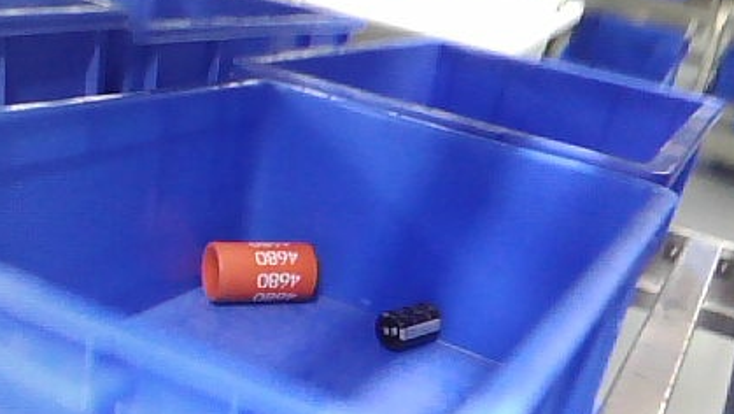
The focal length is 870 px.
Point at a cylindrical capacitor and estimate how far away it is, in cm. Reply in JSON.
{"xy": [242, 272], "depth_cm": 62.0}
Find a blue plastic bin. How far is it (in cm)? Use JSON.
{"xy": [628, 127], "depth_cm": 93.1}
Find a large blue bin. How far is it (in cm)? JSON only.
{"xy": [13, 392], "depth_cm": 27.0}
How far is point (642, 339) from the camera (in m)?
0.705
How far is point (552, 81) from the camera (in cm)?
95.9
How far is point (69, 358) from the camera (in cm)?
26.9
